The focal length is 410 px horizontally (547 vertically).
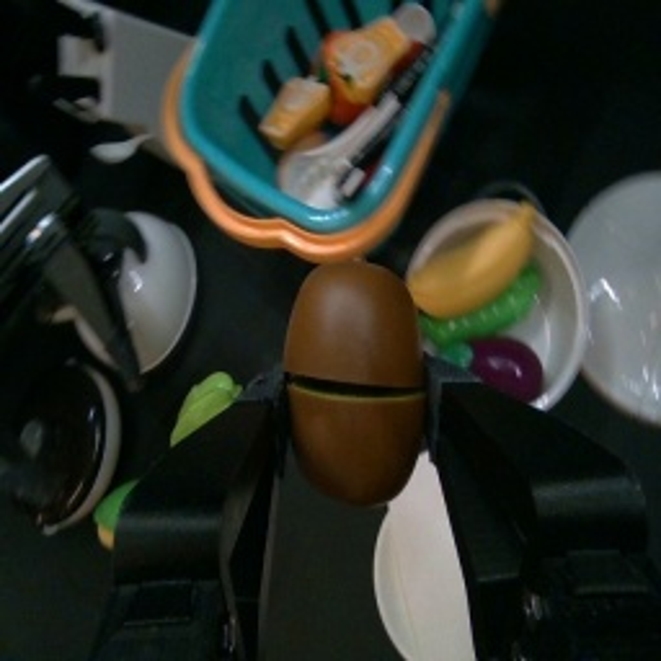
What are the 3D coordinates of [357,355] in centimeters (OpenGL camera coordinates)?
(0.7, -0.6, -11.4)

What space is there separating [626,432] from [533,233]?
12.0cm

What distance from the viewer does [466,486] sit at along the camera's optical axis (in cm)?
11.4

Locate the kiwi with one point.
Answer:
(352, 380)

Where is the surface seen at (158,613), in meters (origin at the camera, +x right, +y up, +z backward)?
(-0.029, -0.036, -0.068)

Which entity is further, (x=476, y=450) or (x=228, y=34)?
(x=228, y=34)

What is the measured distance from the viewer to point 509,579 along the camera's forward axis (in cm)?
10.1

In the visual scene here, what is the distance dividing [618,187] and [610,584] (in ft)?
0.981

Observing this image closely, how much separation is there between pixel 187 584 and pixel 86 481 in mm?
326

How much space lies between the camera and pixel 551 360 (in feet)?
0.907

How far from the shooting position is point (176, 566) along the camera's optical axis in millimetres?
70

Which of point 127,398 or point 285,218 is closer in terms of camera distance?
point 285,218

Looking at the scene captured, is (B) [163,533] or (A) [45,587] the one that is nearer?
(B) [163,533]

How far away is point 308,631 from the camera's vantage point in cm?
31.0

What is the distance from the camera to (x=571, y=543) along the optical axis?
0.234 ft

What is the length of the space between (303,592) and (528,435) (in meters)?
0.277

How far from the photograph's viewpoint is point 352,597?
30.8 cm

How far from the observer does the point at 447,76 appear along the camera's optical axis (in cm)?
21.3
